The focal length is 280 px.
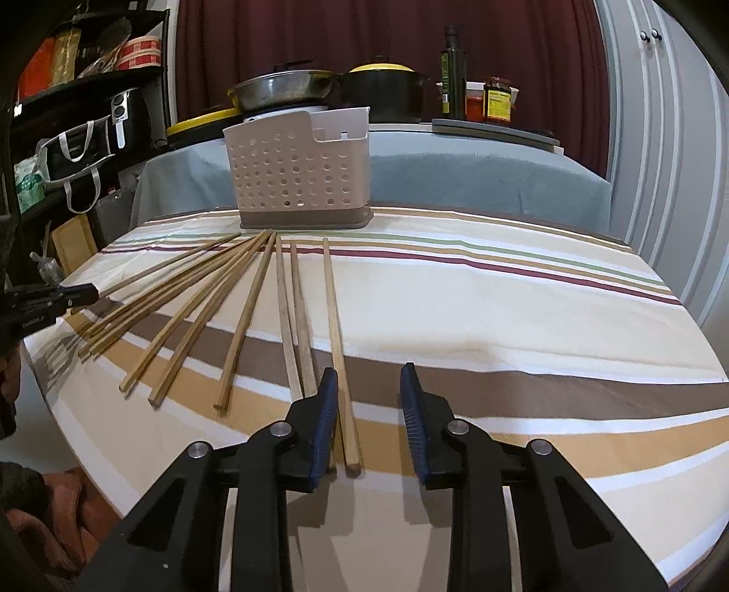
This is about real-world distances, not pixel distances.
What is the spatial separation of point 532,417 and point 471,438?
0.070 meters

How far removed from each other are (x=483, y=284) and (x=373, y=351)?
113 millimetres

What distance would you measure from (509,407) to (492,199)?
44.8 centimetres

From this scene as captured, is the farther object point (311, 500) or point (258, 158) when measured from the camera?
point (258, 158)

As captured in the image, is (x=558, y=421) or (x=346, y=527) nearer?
(x=346, y=527)

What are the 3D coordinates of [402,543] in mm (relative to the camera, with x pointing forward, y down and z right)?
(75, 88, 12)

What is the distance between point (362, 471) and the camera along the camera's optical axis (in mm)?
102

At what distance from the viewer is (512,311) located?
181mm

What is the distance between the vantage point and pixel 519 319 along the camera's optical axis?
0.568 ft

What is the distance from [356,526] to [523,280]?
0.724ft

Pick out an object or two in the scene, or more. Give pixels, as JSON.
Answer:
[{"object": "maroon curtain", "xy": [364, 27]}]

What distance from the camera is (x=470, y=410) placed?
4.79 inches

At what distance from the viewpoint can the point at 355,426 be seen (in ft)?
0.392

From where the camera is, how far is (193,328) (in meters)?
0.170

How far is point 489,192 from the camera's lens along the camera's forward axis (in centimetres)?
45.0

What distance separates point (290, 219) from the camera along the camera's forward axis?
32.6cm

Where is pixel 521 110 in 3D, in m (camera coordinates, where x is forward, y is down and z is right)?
(0.685, -0.687, 0.537)
